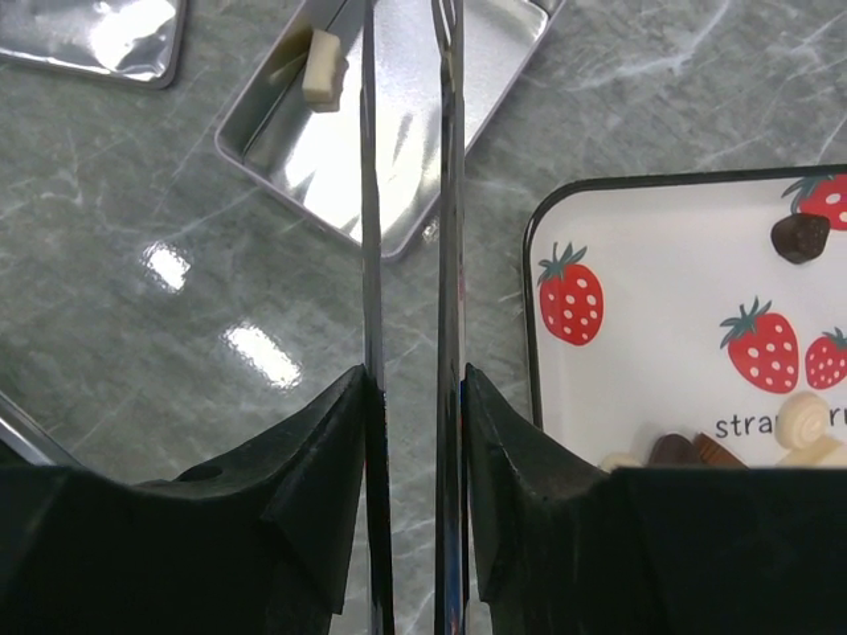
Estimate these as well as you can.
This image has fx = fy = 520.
Prompt: How far should the end effector advance along its axis to be level with the chocolate near column 798, row 237? Report lengths in cm. Reply in plain English.
Response: The chocolate near column 798, row 237 is 16.6 centimetres ahead.

Prompt: Along the gripper's pointing direction, would the metal tin near column 125, row 40 lie beyond a 10 centimetres advance? Yes or no?
Response: Yes

Prompt: How far ahead along the tool axis is the white strawberry tray near column 671, row 323 from the TCP? Report lengths in cm. Reply in plain English.
Response: 12.9 centimetres ahead.

Prompt: Where's the chocolate near column 798, row 237 relative to the claw, left or right? Reply in plain English.
Response: Confirmed: right.

